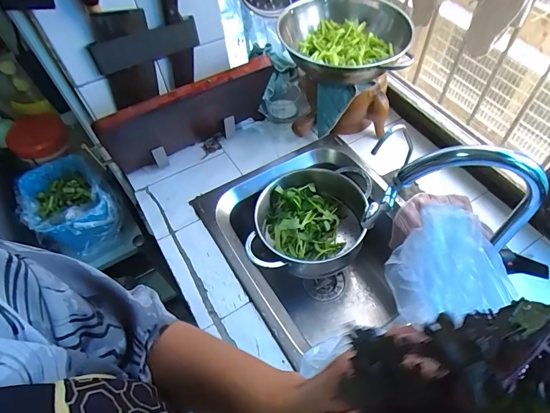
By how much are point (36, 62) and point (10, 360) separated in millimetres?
643

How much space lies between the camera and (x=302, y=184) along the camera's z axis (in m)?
0.854

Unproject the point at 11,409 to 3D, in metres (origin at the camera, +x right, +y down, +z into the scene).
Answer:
(-0.139, 0.109, 0.201)

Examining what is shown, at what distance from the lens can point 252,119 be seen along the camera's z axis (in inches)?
37.20

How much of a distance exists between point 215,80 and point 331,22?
340 mm

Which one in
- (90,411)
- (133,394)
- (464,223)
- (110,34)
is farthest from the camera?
(110,34)

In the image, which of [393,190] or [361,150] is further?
[361,150]

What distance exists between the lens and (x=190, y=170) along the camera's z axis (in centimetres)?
86.6

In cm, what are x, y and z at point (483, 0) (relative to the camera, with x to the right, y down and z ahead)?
(40.2, -39.5, 65.8)

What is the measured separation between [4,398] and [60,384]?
0.121ft

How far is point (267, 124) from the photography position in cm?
93.8

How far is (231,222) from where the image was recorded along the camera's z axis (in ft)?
2.576

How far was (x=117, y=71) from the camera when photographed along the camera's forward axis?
0.699 m

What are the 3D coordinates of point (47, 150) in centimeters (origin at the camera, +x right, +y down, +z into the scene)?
(-53.3, -13.0, 91.0)

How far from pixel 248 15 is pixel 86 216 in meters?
0.603

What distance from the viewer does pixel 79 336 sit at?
27.8cm

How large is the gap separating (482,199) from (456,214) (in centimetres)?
65.7

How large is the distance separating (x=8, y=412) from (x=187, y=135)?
2.310 feet

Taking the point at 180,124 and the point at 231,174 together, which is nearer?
the point at 180,124

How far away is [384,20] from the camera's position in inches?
29.31

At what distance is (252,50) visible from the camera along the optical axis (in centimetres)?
93.6

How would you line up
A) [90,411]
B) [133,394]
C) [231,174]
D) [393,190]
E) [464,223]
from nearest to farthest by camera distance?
[464,223]
[90,411]
[133,394]
[393,190]
[231,174]

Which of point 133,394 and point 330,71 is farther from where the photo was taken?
point 330,71
